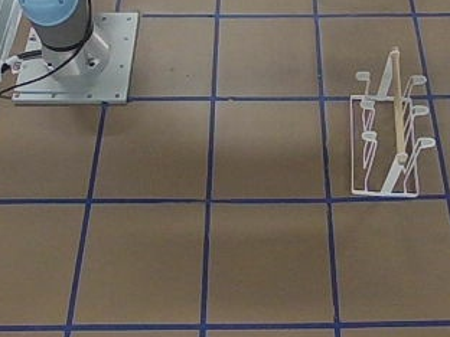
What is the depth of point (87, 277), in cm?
98.8
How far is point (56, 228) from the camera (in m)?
1.035
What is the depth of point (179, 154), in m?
1.115
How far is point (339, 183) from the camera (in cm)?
107.6
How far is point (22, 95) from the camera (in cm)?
117.9
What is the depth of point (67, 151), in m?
1.119
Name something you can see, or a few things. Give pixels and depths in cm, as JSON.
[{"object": "white wire cup rack", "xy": [385, 147], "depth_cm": 110.9}]
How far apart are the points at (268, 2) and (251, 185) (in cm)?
48.8
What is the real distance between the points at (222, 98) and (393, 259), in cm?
49.2
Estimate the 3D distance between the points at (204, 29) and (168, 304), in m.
0.636
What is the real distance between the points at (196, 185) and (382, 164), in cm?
38.3
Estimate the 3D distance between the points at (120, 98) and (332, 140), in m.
0.475
